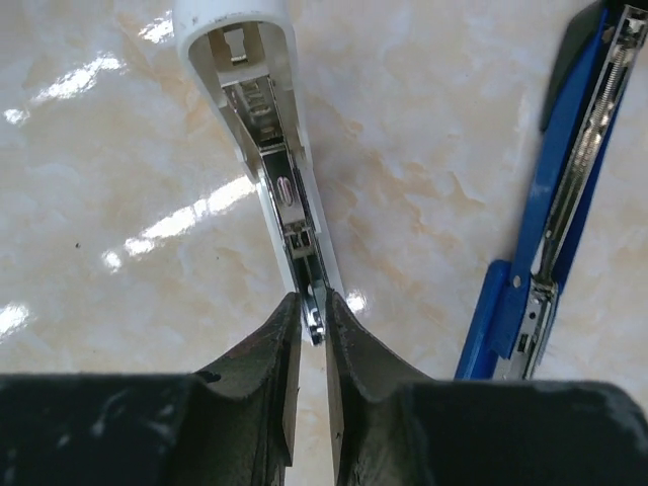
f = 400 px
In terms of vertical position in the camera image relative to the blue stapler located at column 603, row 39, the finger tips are further down.
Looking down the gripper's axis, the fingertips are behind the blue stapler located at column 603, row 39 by 109 mm.
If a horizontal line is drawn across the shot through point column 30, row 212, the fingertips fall below it.
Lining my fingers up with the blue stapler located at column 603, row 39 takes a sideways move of 133 mm to the right.
